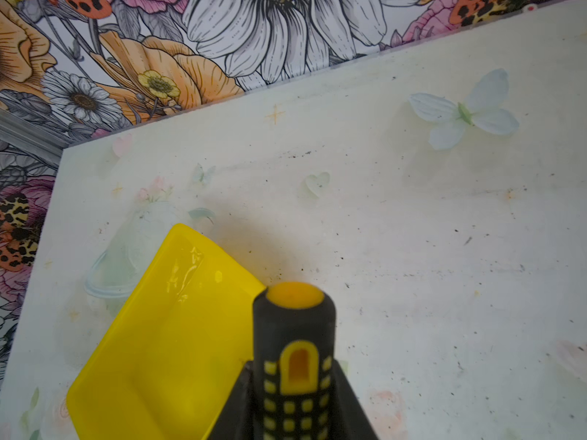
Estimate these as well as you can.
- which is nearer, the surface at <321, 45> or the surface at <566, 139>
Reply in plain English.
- the surface at <566, 139>
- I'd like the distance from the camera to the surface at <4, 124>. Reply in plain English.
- Looks like 0.514 m.
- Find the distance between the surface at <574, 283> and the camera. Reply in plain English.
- 0.226 m, roughly.
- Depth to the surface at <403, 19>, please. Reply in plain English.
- Roughly 0.339 m from the viewpoint.
